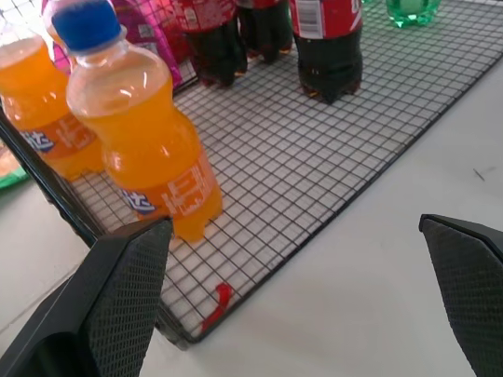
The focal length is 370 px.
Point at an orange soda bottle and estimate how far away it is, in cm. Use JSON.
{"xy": [142, 134], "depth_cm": 20.2}
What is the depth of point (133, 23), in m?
0.391
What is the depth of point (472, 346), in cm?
8.1
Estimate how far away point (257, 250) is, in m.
0.249
